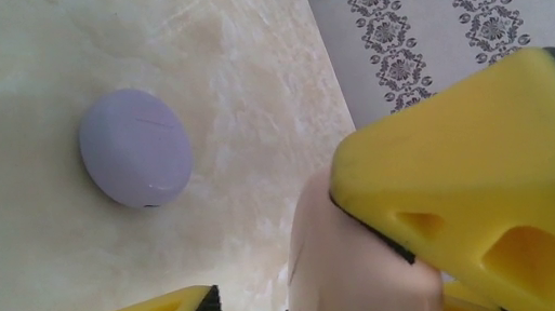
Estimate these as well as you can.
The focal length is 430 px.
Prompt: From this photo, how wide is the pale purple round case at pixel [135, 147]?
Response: 0.047 metres

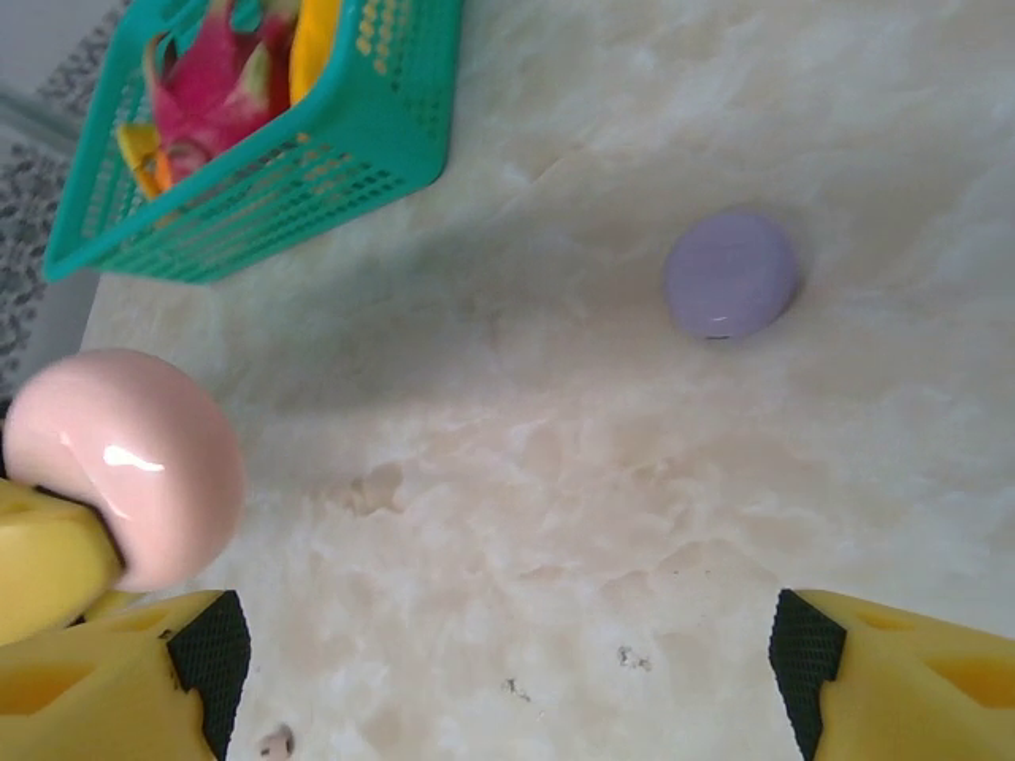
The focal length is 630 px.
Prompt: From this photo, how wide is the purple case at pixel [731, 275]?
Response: 0.049 metres

